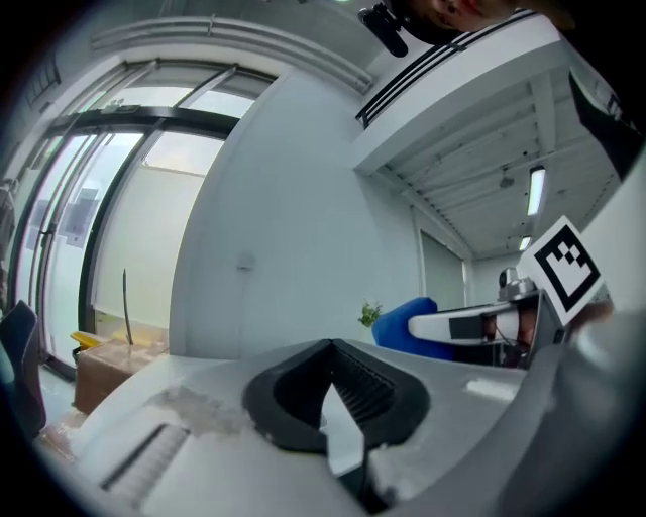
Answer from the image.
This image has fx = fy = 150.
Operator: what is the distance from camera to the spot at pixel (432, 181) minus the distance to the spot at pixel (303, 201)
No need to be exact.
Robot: ~58 centimeters
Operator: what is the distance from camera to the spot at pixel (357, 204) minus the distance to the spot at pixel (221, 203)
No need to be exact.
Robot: ~55 centimeters
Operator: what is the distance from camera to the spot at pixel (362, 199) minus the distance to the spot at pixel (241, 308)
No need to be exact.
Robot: ~62 centimeters
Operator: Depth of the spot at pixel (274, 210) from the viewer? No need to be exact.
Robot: ~91 centimeters
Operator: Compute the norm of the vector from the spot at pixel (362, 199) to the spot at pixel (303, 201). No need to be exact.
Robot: ~62 centimeters
